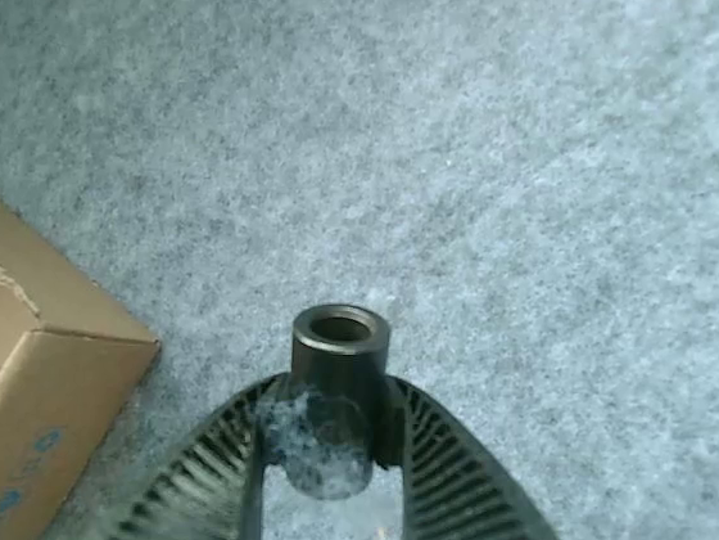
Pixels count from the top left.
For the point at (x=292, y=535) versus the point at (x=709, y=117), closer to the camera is the point at (x=709, y=117).
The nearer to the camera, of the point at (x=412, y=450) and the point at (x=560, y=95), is the point at (x=412, y=450).
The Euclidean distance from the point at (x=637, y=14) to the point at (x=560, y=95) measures 1 inch.
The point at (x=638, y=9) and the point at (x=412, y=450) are 6 inches apart.
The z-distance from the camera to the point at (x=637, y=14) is 6 inches.
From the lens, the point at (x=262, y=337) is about 7 inches away.
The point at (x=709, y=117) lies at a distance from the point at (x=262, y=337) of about 6 inches.
